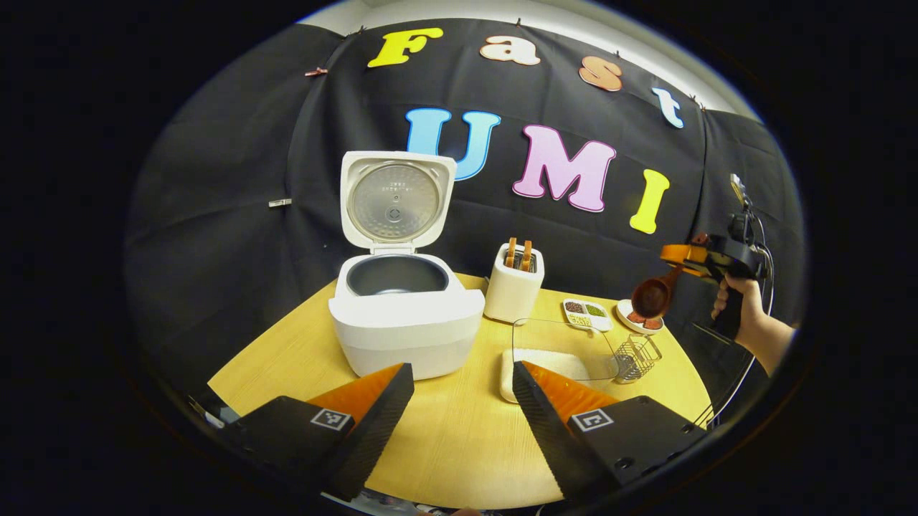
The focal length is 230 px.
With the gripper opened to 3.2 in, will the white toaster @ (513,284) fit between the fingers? No.
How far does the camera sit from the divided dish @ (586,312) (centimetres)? Around 62.3 cm.
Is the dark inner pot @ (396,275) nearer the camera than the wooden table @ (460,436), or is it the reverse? The wooden table.
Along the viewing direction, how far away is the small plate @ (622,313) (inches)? Around 24.2 in.
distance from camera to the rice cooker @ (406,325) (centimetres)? Around 26.7 cm.
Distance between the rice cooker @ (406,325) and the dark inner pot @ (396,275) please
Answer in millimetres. Around 284 mm.
